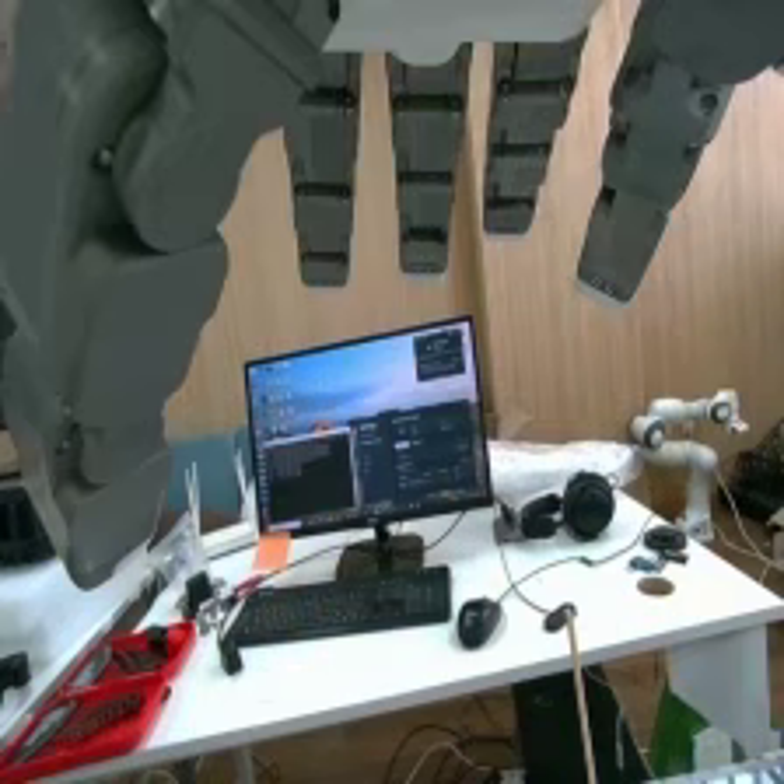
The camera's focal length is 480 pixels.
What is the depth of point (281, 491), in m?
1.100
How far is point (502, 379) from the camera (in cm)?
258.8
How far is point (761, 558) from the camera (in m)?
2.313
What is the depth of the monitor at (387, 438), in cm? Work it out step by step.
Real size: about 51.6 cm
Endpoints: (255, 453), (481, 429)
Size in the image = sqrt((481 - 255)^2 + (453 - 429)^2) = 227 px
Distance from the camera = focal length * real size / size in the image = 480 * 51.6 / 227 = 109.1 cm
